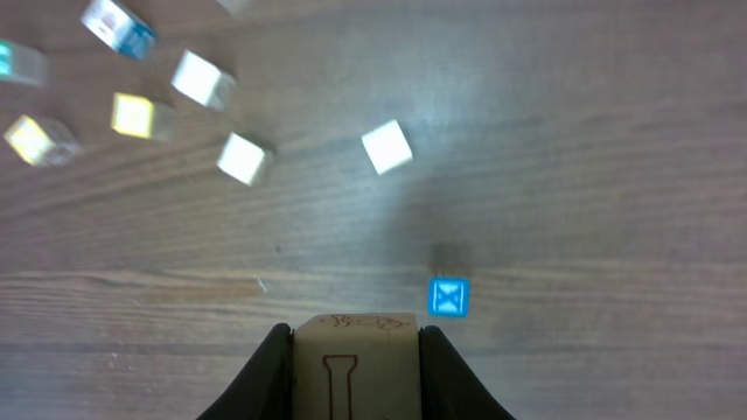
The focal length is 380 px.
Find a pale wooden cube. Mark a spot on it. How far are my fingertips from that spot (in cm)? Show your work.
Where the fingertips would meet: at (369, 347), depth ≈ 9.5 cm
Pale wooden cube: at (201, 81), depth ≈ 29.9 cm
Ahead = object depth - fingertip depth = 29.9 - 9.5 = 20.4 cm
Right of the fingertips ≈ -13.4 cm
Down from the fingertips ≈ -13.6 cm
Distance = sqrt(ahead^2 + right^2 + down^2) = sqrt(20.4^2 + (-13.4)^2 + (-13.6)^2) = 27.9 cm
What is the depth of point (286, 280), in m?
0.34
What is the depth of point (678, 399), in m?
0.31
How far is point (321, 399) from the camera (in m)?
0.08
